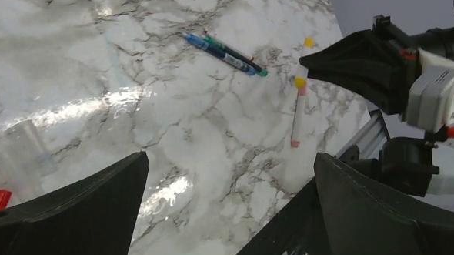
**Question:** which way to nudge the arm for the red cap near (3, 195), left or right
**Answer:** left

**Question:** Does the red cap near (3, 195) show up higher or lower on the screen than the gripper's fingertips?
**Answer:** lower

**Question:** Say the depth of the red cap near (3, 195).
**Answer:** 189 mm

